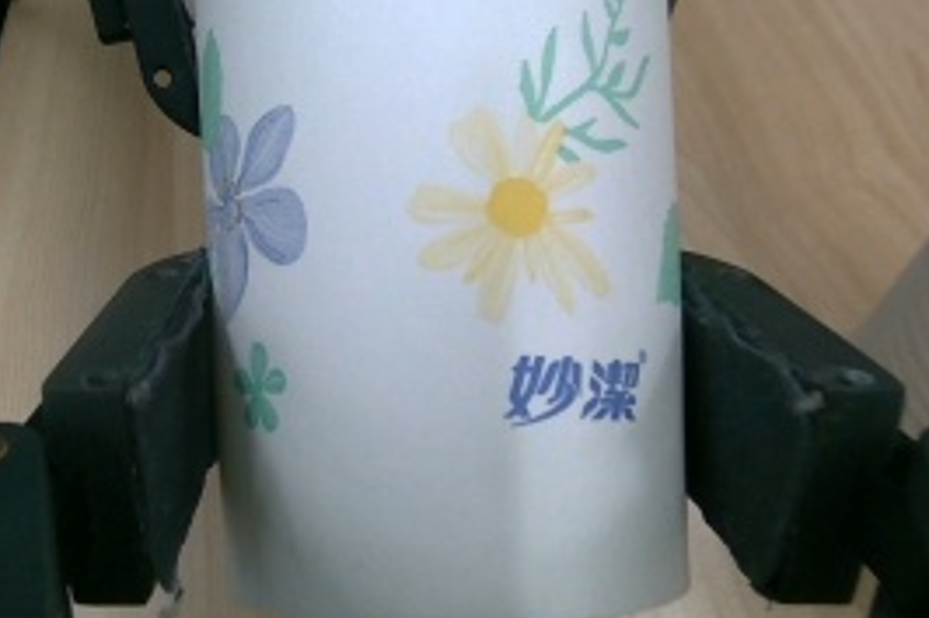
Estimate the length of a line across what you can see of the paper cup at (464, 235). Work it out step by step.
Actual size ≈ 5.2 cm
Edge pixels: (212, 239), (676, 232)
Apparent size = √((676 - 212)² + (239 - 232)²) = 464 px
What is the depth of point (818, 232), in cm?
23.3
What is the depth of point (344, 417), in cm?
7.7
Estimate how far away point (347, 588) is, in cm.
7.7
